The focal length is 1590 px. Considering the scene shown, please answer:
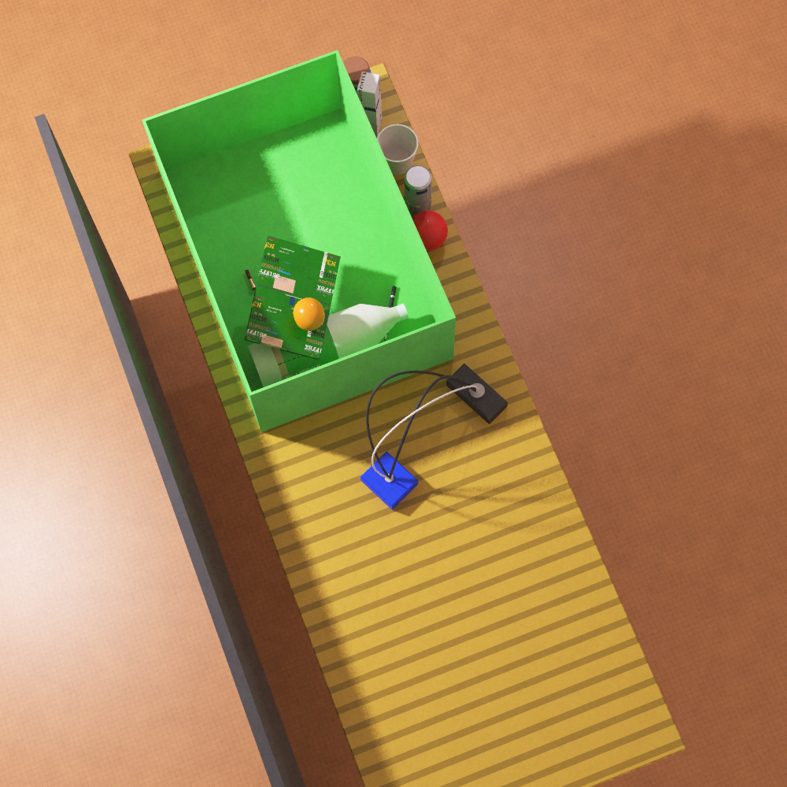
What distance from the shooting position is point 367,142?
3.107 metres

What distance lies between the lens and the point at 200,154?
323.9cm

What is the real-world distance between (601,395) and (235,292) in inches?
42.49

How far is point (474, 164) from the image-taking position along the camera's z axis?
404.1 centimetres

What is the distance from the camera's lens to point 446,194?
13.175 feet

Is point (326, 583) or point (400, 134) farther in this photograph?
point (400, 134)

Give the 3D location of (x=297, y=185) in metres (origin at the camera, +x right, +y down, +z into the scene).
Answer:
(-0.196, -0.422, 3.233)

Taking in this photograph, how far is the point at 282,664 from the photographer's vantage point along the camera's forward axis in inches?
143.38

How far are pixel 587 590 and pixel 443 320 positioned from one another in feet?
1.869

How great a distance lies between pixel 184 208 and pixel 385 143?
1.399 ft

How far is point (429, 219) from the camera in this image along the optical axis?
3.128 meters

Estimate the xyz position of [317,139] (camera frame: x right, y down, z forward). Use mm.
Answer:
(-156, -520, 3265)

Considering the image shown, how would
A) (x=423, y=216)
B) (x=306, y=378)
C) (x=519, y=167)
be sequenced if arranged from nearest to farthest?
(x=306, y=378) < (x=423, y=216) < (x=519, y=167)

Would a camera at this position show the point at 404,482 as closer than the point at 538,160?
Yes

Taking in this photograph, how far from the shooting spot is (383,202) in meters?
3.202

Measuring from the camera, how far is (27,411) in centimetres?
384.9

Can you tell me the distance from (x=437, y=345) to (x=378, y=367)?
0.392 feet

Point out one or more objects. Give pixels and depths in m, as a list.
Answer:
- box (371, 98): 3.118 m
- bottle (336, 345): 3.037 m
